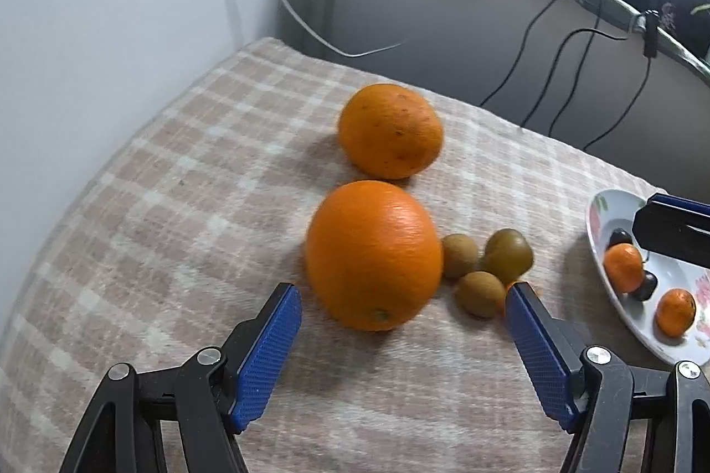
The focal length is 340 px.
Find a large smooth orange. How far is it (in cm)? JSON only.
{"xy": [375, 260], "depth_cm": 13.1}
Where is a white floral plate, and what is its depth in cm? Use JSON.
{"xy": [611, 211], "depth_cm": 26.2}
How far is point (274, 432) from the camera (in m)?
0.112
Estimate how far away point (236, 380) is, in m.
0.065
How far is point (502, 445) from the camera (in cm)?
13.1
